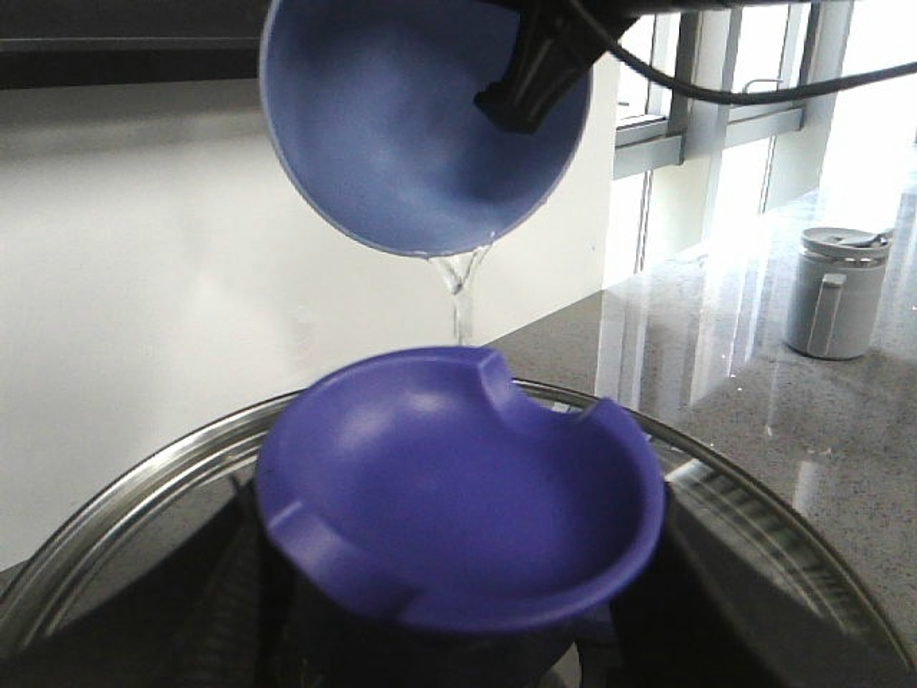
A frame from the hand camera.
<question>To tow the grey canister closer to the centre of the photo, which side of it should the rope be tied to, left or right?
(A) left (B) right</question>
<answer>A</answer>
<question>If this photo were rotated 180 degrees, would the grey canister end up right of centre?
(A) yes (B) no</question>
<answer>B</answer>
